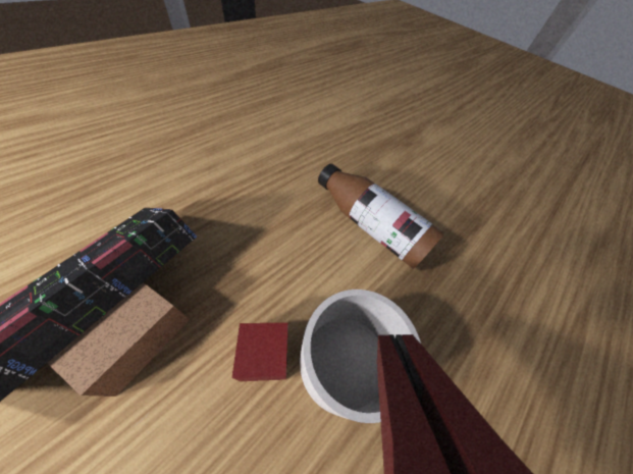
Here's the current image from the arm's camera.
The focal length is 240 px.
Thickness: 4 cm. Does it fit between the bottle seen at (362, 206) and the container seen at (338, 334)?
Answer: Yes.
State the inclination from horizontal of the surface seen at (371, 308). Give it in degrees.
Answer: 90
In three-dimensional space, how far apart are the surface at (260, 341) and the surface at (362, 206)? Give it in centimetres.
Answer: 16
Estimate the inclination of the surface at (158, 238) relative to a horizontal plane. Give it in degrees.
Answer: 56
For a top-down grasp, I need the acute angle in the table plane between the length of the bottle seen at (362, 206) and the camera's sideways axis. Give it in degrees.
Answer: 45
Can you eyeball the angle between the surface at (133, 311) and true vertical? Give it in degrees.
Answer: 90
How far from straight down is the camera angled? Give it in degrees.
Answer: 34
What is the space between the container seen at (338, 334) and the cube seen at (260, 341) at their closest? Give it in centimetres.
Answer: 1
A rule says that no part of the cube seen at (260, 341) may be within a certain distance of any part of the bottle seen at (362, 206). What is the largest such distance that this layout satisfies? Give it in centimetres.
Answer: 13
